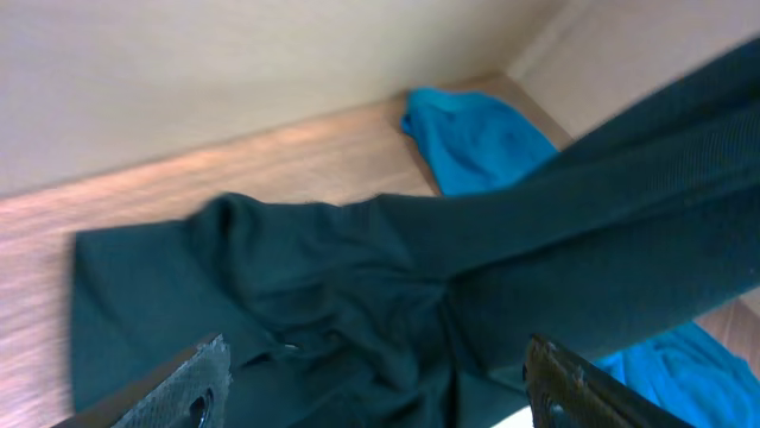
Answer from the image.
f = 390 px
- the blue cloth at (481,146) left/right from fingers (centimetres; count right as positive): +13.1
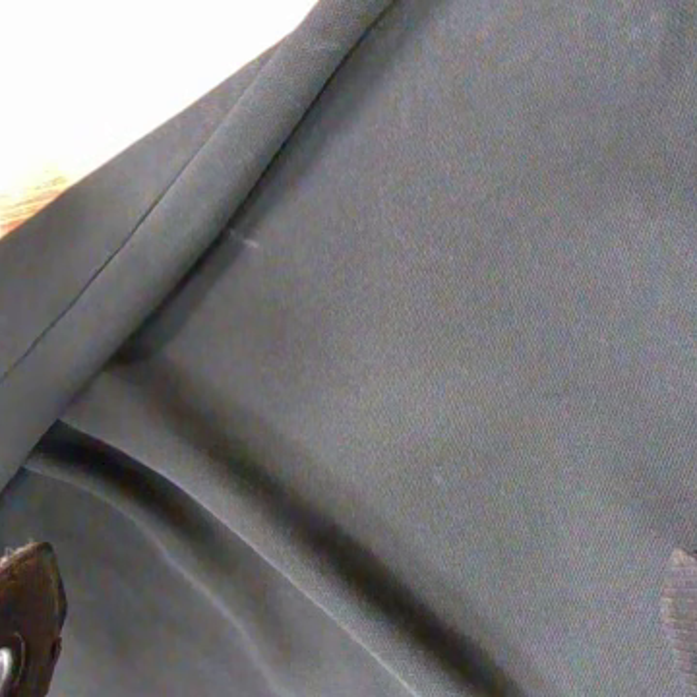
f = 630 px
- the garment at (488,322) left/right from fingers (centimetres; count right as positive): +3.1
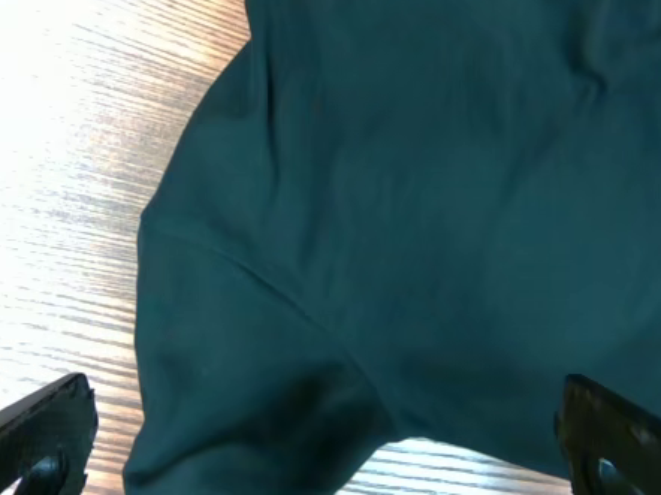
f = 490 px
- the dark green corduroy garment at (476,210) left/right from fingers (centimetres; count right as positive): +8.7
